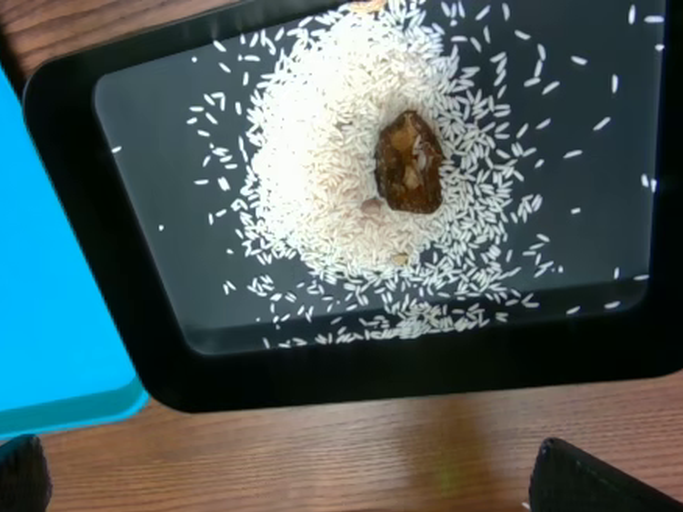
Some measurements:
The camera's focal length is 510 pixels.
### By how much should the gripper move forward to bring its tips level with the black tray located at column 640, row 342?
Looks like 5.4 in.

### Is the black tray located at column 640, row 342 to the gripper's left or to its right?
Looks like right.

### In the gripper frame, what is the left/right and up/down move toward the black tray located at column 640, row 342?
Move 6.6 in to the right and 2.2 in down.

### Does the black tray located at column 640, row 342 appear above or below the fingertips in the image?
In the image, the black tray located at column 640, row 342 is above the fingertips.

